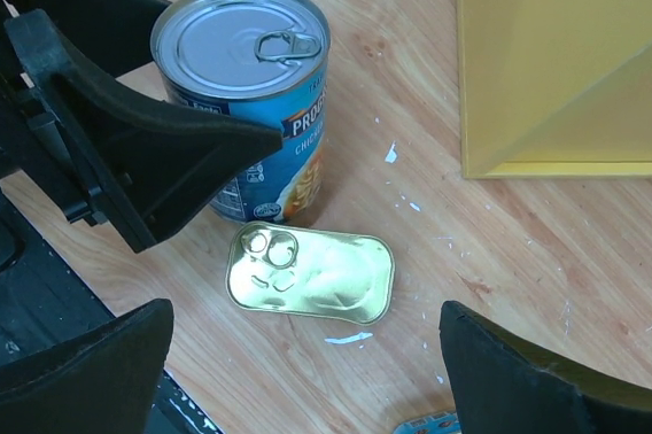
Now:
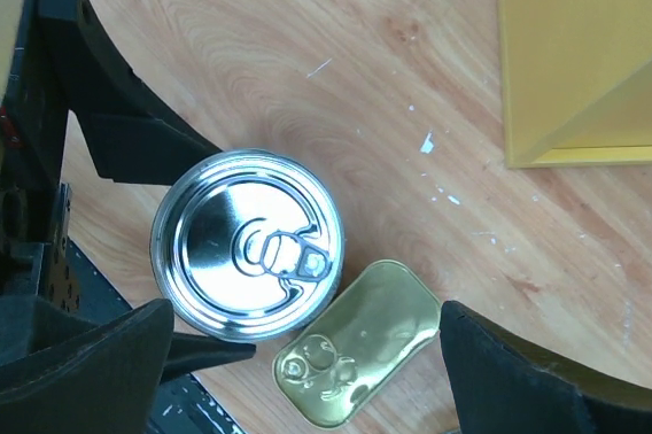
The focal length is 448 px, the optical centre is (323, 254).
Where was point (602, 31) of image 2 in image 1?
[542, 65]
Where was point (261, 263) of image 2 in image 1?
moved
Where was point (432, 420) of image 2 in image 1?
[392, 411]
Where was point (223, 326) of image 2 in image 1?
moved
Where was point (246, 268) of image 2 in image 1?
moved
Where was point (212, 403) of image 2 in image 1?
[185, 398]
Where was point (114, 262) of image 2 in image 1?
[87, 261]
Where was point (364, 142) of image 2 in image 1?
[333, 151]
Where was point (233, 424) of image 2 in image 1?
[205, 417]
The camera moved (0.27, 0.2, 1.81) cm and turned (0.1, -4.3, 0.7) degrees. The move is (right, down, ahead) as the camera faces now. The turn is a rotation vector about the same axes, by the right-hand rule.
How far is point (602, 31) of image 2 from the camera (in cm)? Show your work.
Match in image 1: (542, 65)
Lens distortion: small
With the camera's turn undone = (542, 65) rotated by (-0.1, 4.3, -0.7) degrees = (583, 55)
Parallax in y = 55 - 31 = 24 px
Pixels from centre = 55 - 254 = -199 px
Depth = (focal length * move down - pixels from centre * move ahead) / parallax = (448 * 0.2 - (-199) * 1.81) / 24 = (89.6 - (-360.19)) / 24 = 449.79 / 24 = 18.7 cm
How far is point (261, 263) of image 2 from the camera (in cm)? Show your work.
Match in image 1: it moved, so can't triangulate
Depth by eye: about 19.5 cm
